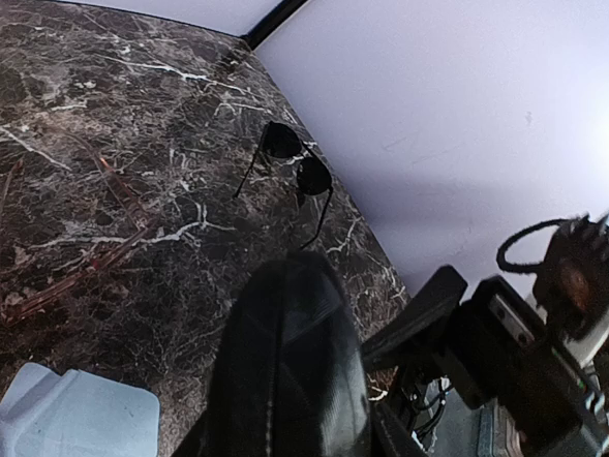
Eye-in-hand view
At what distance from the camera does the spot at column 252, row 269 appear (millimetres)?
The camera is 394 mm from the spot at column 252, row 269.

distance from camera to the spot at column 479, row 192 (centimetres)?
I'd say 65.0 cm.

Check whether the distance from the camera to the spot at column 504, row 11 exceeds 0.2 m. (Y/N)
Y

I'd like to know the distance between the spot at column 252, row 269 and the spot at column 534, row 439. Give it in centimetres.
Around 31.9 cm, point to point.

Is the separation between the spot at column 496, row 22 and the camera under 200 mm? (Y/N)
N

